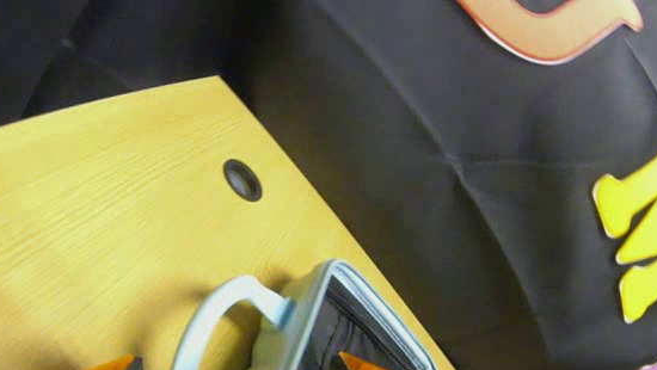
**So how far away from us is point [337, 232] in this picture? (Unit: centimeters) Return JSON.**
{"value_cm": 47.9}

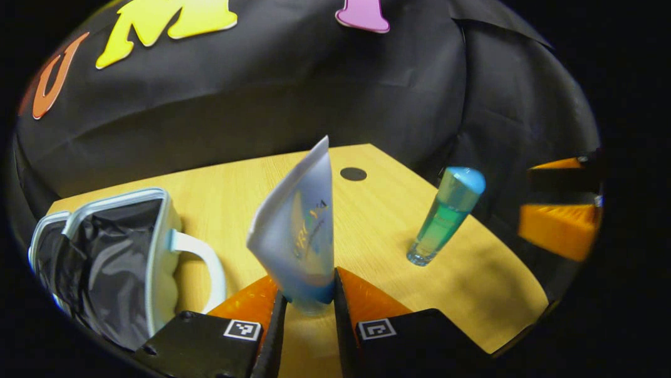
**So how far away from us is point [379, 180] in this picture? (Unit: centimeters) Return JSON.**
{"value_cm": 38.2}

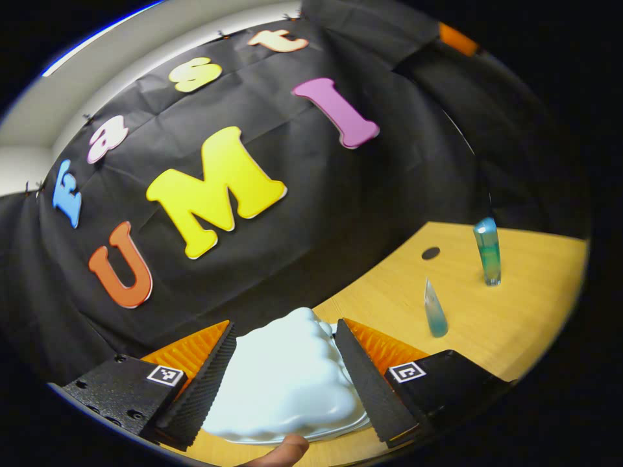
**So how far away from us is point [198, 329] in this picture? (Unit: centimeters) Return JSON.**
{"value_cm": 49.5}

